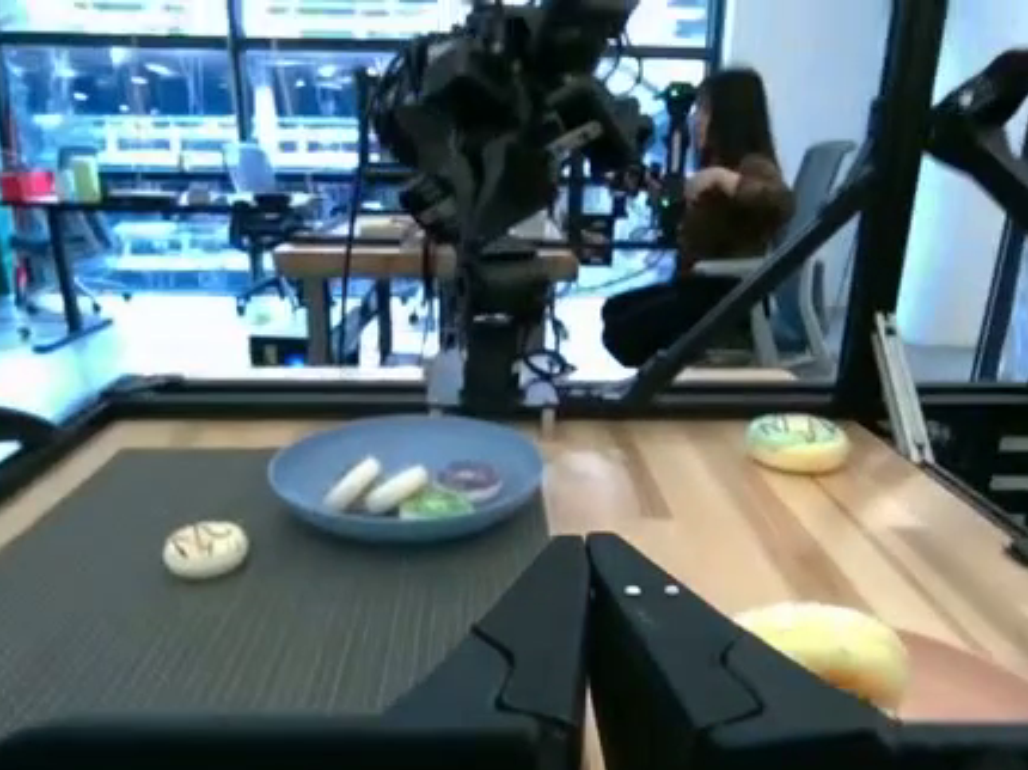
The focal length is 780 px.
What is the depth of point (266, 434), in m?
0.72
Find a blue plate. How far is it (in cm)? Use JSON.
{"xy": [410, 441], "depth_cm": 66.5}
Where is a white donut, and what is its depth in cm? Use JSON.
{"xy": [204, 548], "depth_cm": 47.1}
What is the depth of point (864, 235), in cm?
73.1
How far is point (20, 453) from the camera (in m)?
0.62
